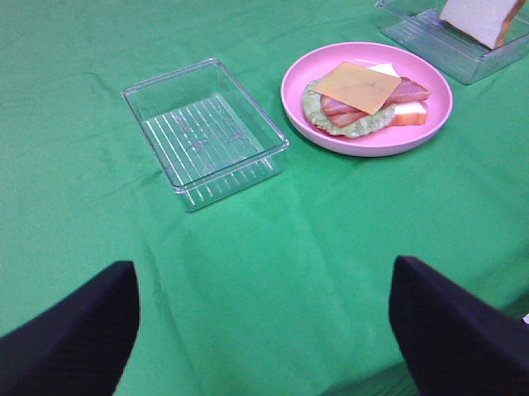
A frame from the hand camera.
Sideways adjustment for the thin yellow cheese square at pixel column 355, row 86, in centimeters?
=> Right by 11.8 cm.
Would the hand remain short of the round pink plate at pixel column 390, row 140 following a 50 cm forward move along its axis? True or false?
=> False.
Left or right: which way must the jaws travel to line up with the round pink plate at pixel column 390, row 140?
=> Right.
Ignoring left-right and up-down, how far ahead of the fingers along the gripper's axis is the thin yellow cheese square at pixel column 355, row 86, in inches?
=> 15.7 in.
